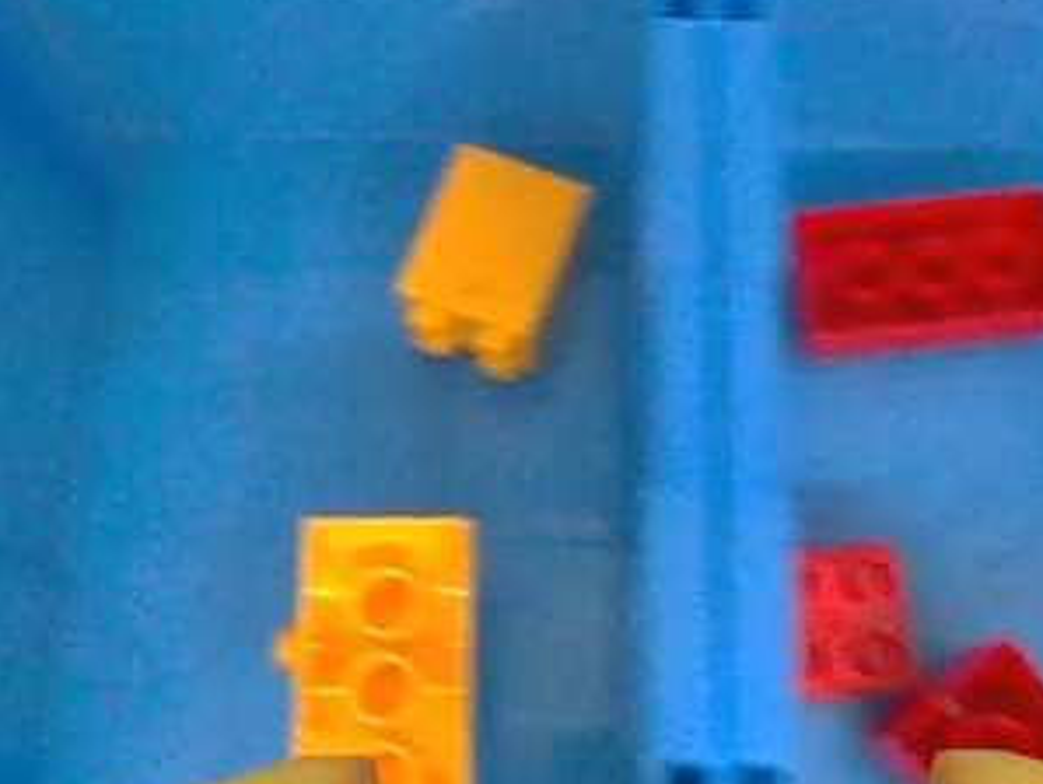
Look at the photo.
Edge to edge, how wide is the yellow lego @ [495, 239] (centimeters)?

3.2 centimeters

i need the depth for the yellow lego @ [495, 239]
Use centimeters.

30.9 centimeters

Can u tell how long the yellow lego @ [495, 239] is
Use centimeters.

4.6 centimeters

